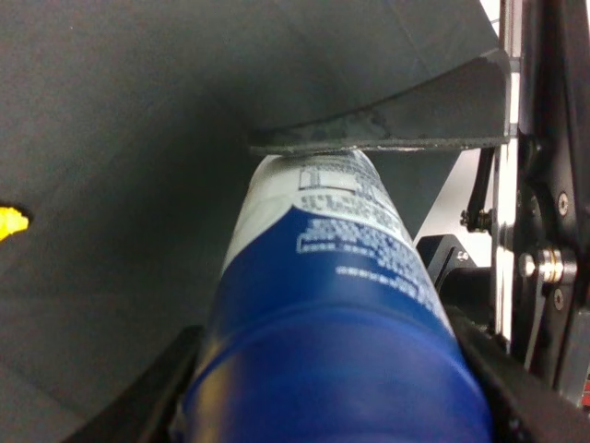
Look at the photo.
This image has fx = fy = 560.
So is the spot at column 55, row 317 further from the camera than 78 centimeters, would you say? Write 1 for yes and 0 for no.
0
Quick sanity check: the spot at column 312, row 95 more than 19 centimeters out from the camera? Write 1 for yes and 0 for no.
1
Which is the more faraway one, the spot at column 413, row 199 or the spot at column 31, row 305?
The spot at column 413, row 199, I'd say.
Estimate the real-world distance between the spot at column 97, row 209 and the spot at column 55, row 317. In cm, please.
Just about 6.4 centimeters.
